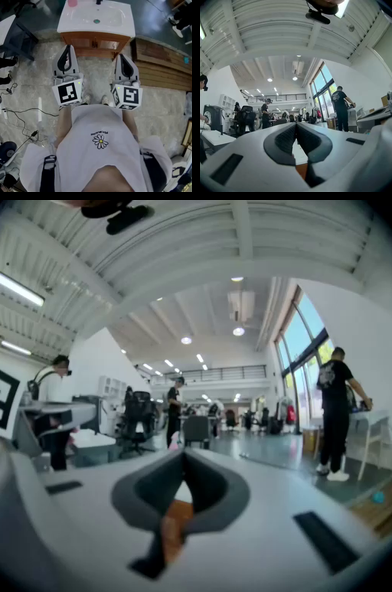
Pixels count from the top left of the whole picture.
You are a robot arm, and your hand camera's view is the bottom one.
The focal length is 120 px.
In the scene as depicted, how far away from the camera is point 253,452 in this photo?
231.9cm

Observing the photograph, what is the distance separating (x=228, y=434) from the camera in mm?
4826

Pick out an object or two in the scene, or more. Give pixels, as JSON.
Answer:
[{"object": "windows", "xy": [312, 378]}]

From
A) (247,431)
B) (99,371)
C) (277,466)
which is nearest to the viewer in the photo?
(277,466)

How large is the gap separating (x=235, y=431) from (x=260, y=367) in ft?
12.217

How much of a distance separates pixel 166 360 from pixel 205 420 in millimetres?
6720

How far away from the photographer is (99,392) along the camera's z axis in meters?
2.926

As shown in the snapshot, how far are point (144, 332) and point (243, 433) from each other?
323.92 inches

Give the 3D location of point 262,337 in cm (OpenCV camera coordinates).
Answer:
(344.3, -291.3, 505.6)

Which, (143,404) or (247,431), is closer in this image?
(143,404)

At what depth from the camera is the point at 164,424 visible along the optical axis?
231.5cm

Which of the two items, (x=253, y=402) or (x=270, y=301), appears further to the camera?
(x=253, y=402)

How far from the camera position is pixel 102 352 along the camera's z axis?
9.917 ft

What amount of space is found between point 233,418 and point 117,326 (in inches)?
335.61

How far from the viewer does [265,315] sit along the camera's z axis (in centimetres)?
383.1

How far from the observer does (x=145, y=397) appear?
5.699 feet

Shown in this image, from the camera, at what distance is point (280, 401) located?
13.079ft

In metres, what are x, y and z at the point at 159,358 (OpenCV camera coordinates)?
(-2.527, -2.613, 7.545)
